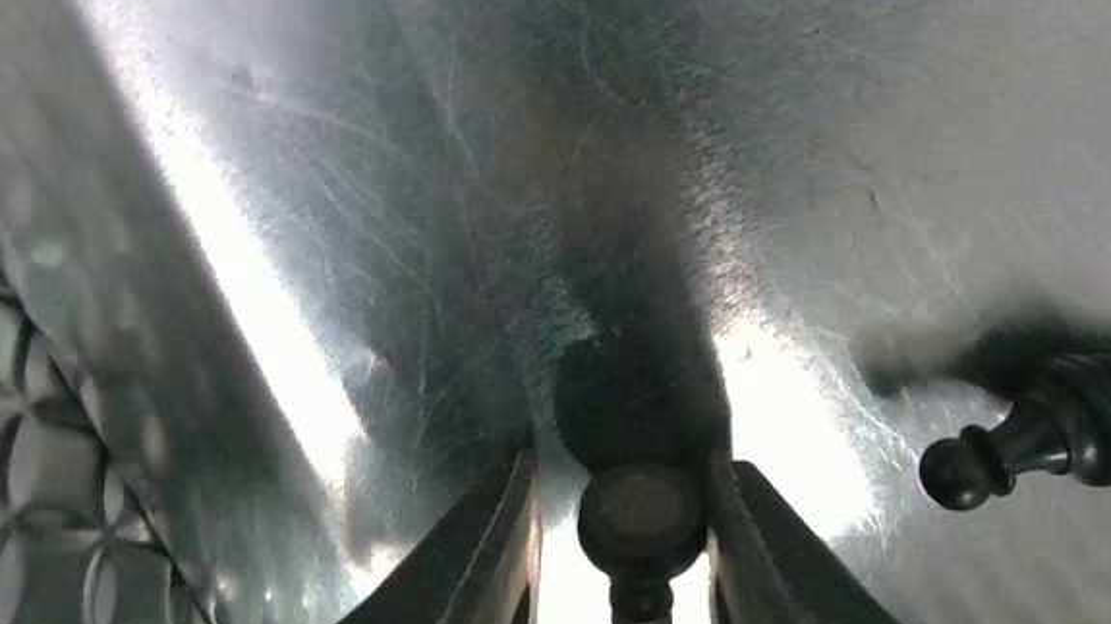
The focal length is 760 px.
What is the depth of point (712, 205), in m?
0.090
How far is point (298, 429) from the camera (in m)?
0.094
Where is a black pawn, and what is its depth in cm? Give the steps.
Position in the image: (642, 526)
Endpoints: (603, 570), (706, 531)
Apparent span = √((706 - 603)² + (570 - 531)²) = 110 px
Real span ≈ 1.3 cm
Distance = focal length · real span / apparent span = 760 · 1.3 / 110 = 9.0 cm
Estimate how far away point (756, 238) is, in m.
0.091
